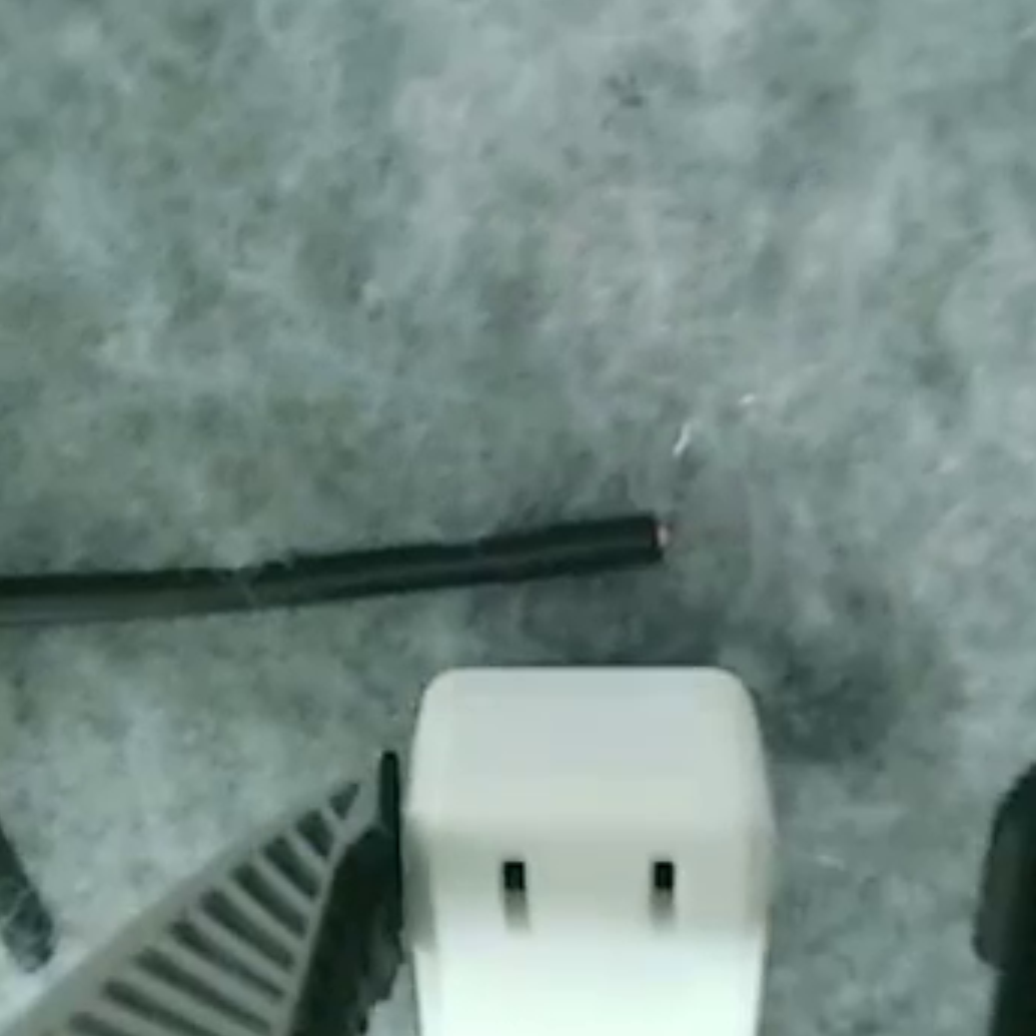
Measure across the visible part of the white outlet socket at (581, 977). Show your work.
Actual size: about 2.9 cm
Edges: (412, 977), (764, 977)
Apparent size = 764 - 412 = 352 px
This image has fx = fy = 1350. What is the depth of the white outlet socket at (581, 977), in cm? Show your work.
Depth = focal length * actual size / apparent size = 1350 * 2.9 / 352 = 11.1 cm
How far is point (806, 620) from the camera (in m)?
0.13
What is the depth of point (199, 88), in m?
0.12
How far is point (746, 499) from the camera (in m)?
0.13
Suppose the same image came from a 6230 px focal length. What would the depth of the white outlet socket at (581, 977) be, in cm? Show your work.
Depth = focal length * actual size / apparent size = 6230 * 2.9 / 352 = 51.3 cm
